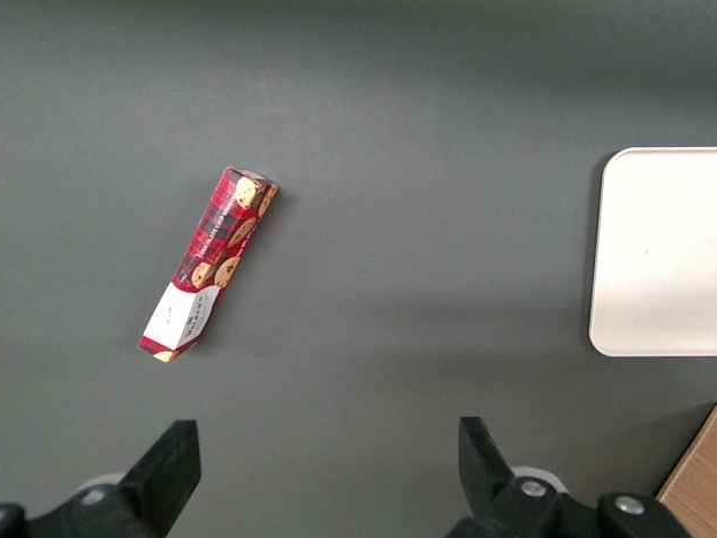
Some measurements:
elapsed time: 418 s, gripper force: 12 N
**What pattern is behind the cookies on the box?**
It has a red and dark tartan pattern.

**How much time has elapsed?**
418 s

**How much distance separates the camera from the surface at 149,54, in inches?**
19.8 inches

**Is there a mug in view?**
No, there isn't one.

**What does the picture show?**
A long red box with cookie pictures lies on a grey surface, with a pale tray at the right, a bit of wood in the corner and black gripper fingers at the bottom.

